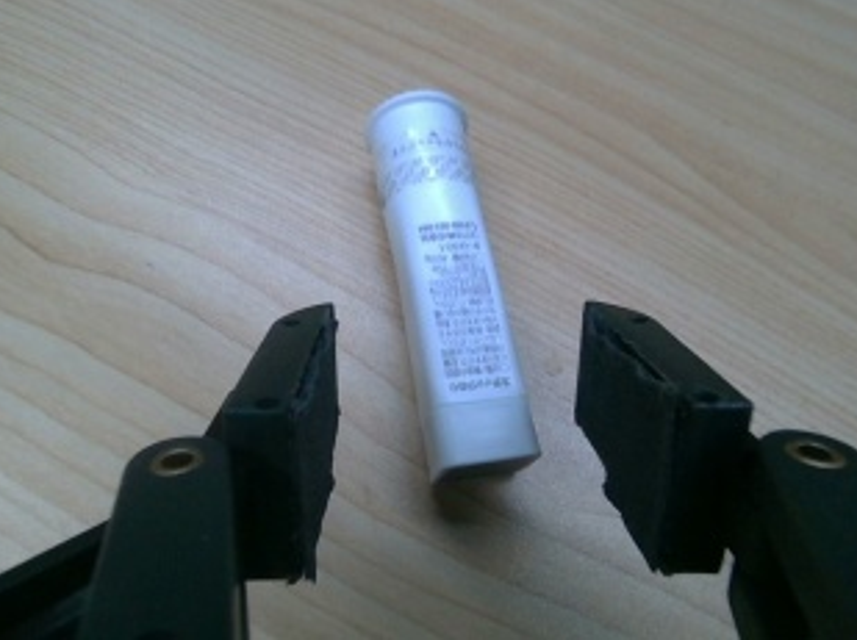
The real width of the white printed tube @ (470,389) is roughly 2 centimeters.
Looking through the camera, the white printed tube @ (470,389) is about 12 centimeters away.
